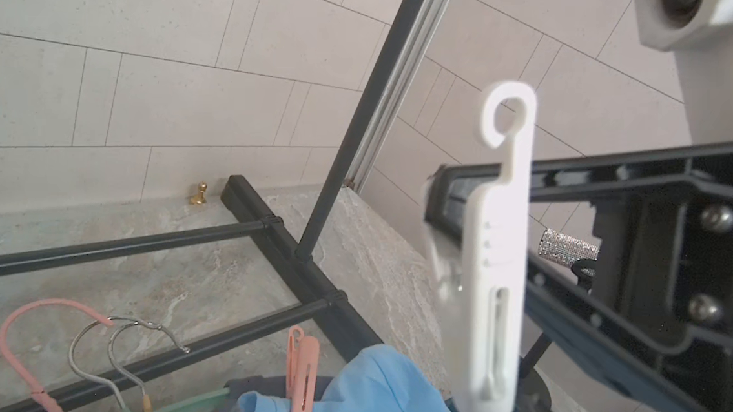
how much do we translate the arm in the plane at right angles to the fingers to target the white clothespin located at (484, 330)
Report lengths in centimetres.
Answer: Right: 2.3 cm, up: 1.2 cm
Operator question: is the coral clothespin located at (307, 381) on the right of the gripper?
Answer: No
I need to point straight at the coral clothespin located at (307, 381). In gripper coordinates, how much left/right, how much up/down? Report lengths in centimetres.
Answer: Left: 5.6 cm, down: 19.1 cm
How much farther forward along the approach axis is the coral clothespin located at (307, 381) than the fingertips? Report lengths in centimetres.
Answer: 15.7 cm
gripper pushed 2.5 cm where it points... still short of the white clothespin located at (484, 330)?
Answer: No
